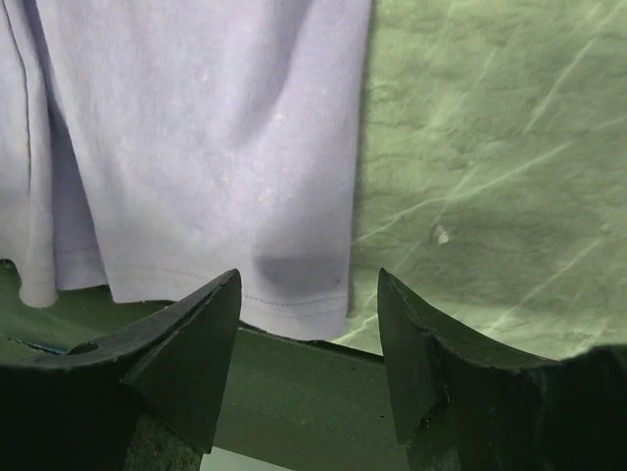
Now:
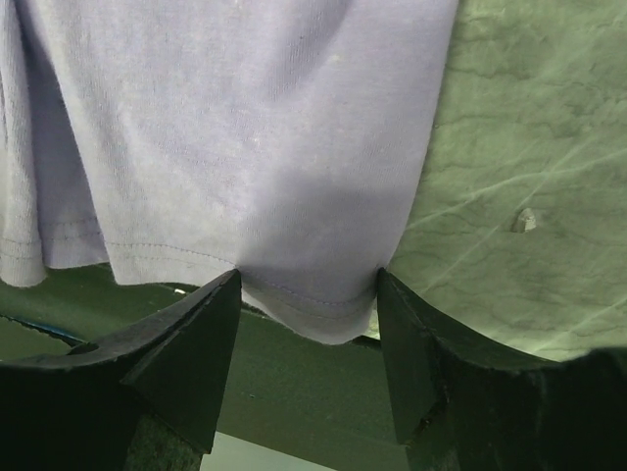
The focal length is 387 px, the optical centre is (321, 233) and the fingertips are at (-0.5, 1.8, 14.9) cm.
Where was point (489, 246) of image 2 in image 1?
[415, 258]
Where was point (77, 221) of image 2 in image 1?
[82, 249]
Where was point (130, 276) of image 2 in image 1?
[126, 294]
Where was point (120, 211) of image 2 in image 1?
[117, 240]
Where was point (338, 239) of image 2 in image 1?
[292, 254]
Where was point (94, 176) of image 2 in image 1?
[97, 211]
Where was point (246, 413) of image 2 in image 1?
[229, 421]
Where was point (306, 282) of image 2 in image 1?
[271, 290]
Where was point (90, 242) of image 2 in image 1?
[93, 267]
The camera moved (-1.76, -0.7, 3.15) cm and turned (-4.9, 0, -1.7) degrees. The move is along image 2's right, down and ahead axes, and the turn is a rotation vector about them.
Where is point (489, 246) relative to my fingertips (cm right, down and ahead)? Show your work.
Same point in image 1: (415, 258)
Lens distortion: small
Without the rotation = (415, 258) rotated by (4.9, 0, 1.7) degrees = (415, 228)
Disparity in x = 415 - 489 = -74 px
Pixels from centre = 415 - 321 = 94 px
Depth = (focal length · move right - pixels from centre · move ahead) / disparity = (387 · (-1.76) - 94 · 3.15) / (-74) = (-681.12 - 296.1) / (-74) = -977.22 / (-74) = 13.2 cm
Right of the camera = (x - centre x) · depth / focal length = (489 - 321) · 13.2 / 387 = 5.7 cm
Down from the camera = (y - centre y) · depth / focal length = (246 - 233) · 13.2 / 387 = 0.4 cm
From the fingertips = (right, down, depth) - fingertips = (5.7, 0.4, 13.2) - (-0.5, 1.8, 14.9) = (6.2, -1.4, -1.7) cm
Between the fingers? no
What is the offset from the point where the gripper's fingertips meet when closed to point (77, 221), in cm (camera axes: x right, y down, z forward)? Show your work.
Same point in image 1: (82, 249)
Lens distortion: small
Without the rotation = (82, 249) rotated by (4.9, 0, 1.7) degrees = (82, 209)
Disparity in y = 209 - 221 = -12 px
Pixels from centre = 209 - 233 = -24 px
Depth = (focal length · move down - pixels from centre · move ahead) / disparity = (387 · (-0.7) - (-24) · 3.15) / (-12) = (-270.9 - (-75.6)) / (-12) = -195.3 / (-12) = 16.3 cm
Right of the camera = (x - centre x) · depth / focal length = (77 - 321) · 16.3 / 387 = -10.3 cm
Down from the camera = (y - centre y) · depth / focal length = (221 - 233) · 16.3 / 387 = -0.5 cm
From the fingertips = (right, down, depth) - fingertips = (-10.3, -0.5, 16.3) - (-0.5, 1.8, 14.9) = (-9.8, -2.3, 1.4) cm
Between the fingers? no
